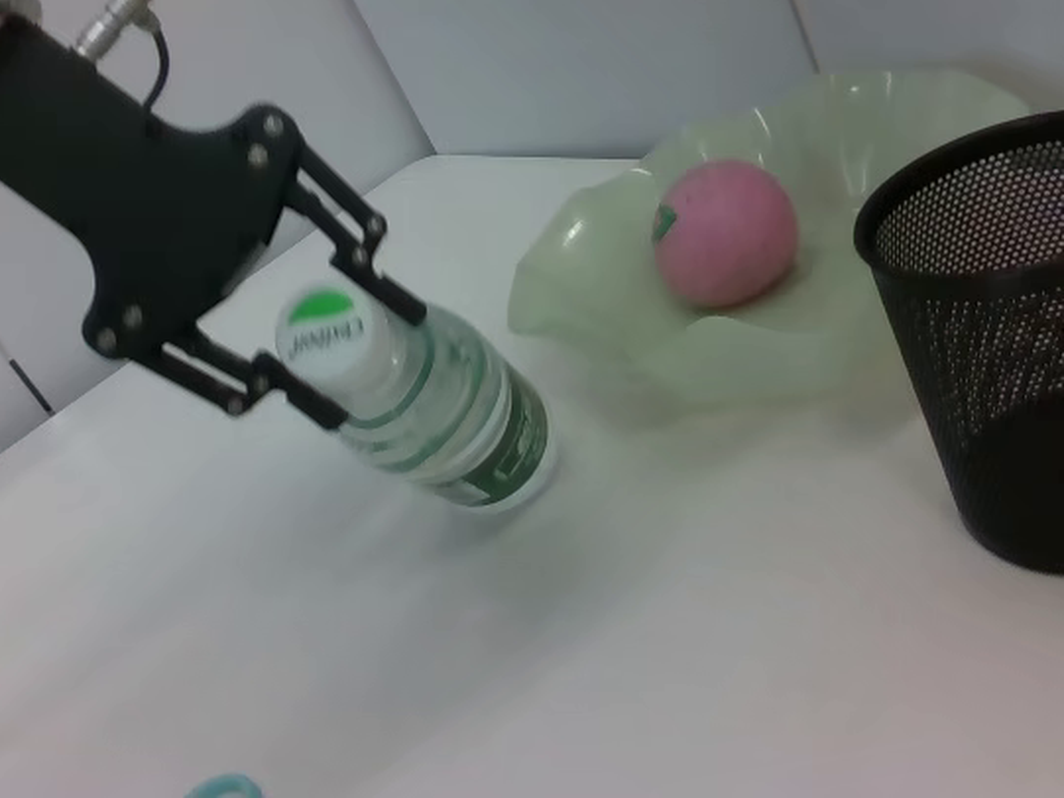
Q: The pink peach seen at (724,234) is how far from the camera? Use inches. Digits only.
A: 20.1
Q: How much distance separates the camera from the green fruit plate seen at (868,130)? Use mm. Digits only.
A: 541
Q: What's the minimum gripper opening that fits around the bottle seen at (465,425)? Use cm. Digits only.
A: 6.5
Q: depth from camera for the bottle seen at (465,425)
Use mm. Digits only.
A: 440
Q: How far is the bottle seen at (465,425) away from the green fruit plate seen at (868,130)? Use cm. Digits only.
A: 24.4
